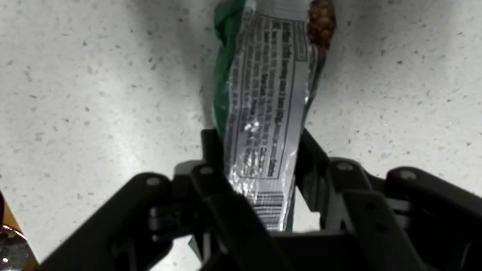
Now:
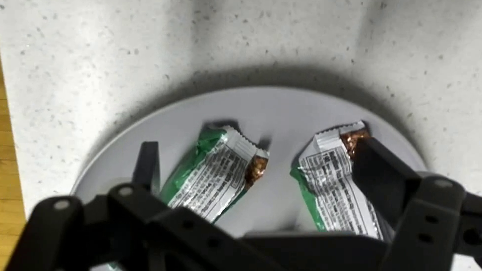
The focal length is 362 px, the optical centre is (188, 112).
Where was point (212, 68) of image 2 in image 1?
hidden
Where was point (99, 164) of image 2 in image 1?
out of view
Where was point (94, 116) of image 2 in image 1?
out of view
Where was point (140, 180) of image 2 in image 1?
on the gripper
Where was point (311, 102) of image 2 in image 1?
out of view
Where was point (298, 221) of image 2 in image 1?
out of view
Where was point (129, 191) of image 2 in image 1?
on the gripper
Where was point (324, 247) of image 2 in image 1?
on the gripper
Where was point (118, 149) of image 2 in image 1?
out of view
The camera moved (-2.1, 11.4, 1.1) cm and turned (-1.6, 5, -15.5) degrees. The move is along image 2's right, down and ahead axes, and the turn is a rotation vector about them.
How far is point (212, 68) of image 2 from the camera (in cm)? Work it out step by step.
In image 1: hidden, so can't triangulate
Depth by eye ~ 21.6 cm
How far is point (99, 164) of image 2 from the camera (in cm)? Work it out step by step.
In image 1: out of view, so can't triangulate
Depth by eye ~ 22.9 cm
